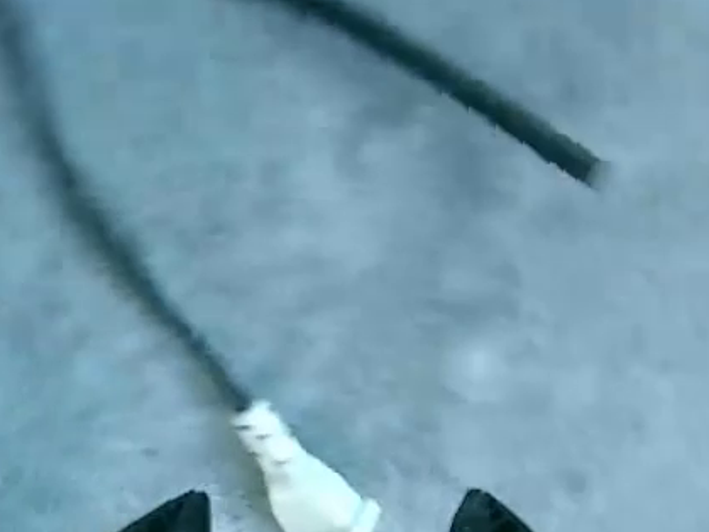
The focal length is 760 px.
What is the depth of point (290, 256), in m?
0.164
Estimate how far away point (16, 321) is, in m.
0.167
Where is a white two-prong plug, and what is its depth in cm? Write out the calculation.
Position in the image: (307, 498)
Edge pixels: (281, 526), (333, 470)
Apparent size = sqrt((333 - 281)^2 + (526 - 470)^2) = 76 px
Physical size ≈ 2.0 cm
Distance = focal length * physical size / apparent size = 760 * 2.0 / 76 = 20.0 cm
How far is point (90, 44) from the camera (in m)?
0.147
